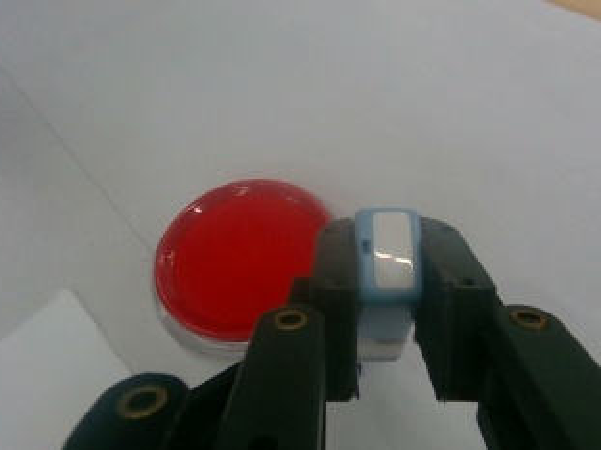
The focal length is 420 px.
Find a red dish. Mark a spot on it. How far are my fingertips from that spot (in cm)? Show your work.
Where the fingertips would meet: at (379, 254), depth ≈ 11.2 cm
Red dish: at (235, 247), depth ≈ 17.6 cm
Forward = object depth - fingertip depth = 17.6 - 11.2 = 6.4 cm
Right of the fingertips ≈ -5.6 cm
Down from the fingertips ≈ 0.1 cm
Distance = sqrt(forward^2 + right^2 + down^2) = sqrt(6.4^2 + (-5.6)^2 + 0.1^2) = 8.5 cm
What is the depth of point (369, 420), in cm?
14.7
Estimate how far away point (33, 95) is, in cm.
26.3
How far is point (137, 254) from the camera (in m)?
0.192
